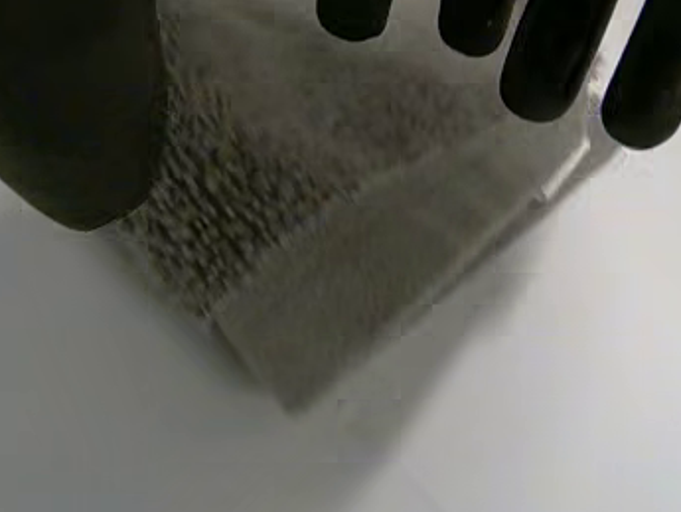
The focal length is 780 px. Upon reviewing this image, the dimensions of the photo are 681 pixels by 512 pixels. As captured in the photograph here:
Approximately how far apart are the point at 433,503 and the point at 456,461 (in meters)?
0.010

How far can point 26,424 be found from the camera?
0.386 feet

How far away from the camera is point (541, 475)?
0.160 metres

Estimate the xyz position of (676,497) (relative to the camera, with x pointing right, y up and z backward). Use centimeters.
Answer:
(7.6, -5.4, -17.6)

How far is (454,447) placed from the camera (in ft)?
0.501

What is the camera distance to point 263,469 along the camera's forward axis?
0.132 metres

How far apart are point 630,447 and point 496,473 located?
43 mm

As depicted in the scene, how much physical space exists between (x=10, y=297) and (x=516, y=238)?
0.124 metres

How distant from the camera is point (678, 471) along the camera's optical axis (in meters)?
0.182

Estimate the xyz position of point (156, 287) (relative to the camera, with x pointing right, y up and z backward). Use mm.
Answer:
(-32, -5, -140)

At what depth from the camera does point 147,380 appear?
0.129 meters

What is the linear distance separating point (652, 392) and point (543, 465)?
48 mm

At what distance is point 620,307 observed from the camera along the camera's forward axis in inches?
8.23

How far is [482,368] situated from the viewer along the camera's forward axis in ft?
0.553

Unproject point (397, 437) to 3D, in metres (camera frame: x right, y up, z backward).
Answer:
(0.011, -0.033, -0.148)

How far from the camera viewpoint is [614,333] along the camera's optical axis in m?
0.201

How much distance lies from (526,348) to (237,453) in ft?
0.254
